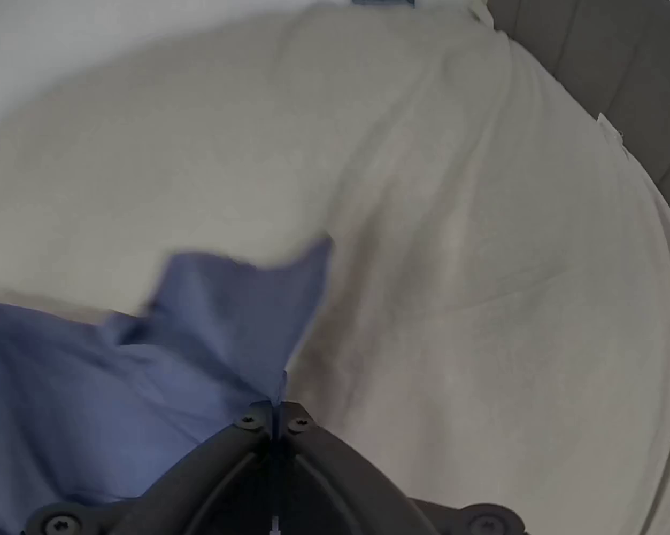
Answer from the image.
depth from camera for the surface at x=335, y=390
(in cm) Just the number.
21.3
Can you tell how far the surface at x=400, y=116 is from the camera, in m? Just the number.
0.342
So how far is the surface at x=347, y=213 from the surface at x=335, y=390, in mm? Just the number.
154
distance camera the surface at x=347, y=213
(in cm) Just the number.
27.8
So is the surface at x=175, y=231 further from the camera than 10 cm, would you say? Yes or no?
yes
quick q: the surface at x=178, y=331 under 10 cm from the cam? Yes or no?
no
